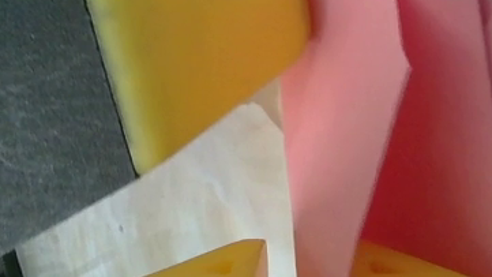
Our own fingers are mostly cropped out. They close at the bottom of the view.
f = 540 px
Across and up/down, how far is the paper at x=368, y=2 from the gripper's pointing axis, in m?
right: 0.01 meters, then up: 0.04 meters
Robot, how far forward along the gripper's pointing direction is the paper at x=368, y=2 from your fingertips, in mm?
about 17 millimeters
